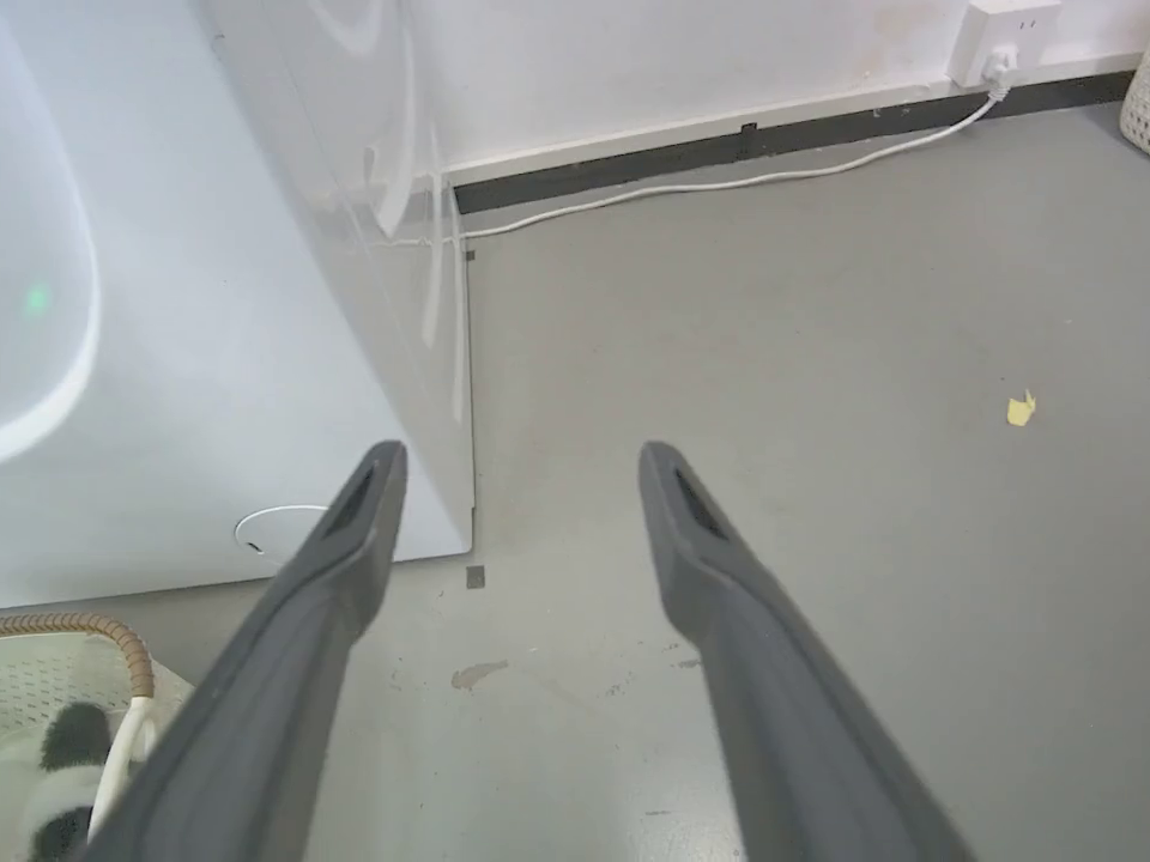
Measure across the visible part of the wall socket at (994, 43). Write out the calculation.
Physical span ≈ 10.5 cm
Opposite edges: (956, 43), (1047, 43)
Span in the image = 1047 − 956 = 91 px
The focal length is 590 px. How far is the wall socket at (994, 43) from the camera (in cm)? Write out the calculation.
Depth = focal length × physical span ÷ span in the image = 590 × 10.5 ÷ 91 = 68.1 cm
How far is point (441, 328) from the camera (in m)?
0.511
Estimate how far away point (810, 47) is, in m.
0.669
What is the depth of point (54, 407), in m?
0.322
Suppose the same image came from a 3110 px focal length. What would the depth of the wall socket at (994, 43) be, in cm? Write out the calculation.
Depth = focal length × physical span ÷ span in the image = 3110 × 10.5 ÷ 91 = 358.8 cm
